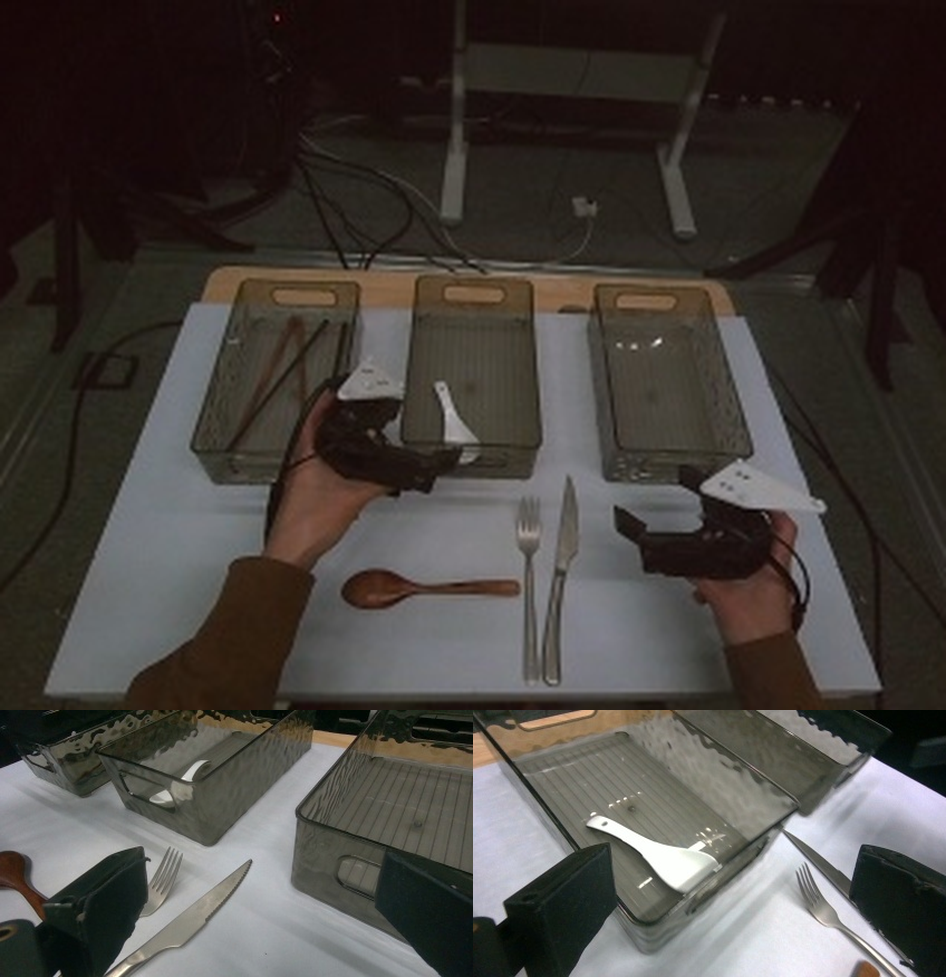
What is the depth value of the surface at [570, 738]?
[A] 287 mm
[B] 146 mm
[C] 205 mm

A

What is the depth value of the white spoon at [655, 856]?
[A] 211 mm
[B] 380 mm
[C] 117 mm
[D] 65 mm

A

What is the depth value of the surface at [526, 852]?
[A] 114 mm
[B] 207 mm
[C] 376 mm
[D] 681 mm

B

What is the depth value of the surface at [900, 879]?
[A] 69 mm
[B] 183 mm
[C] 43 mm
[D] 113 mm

A

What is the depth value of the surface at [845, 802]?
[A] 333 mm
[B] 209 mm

A

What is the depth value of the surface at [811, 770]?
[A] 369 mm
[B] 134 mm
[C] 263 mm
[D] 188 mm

C

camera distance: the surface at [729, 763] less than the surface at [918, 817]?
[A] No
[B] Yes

B

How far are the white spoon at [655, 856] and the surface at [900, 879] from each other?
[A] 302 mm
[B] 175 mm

B

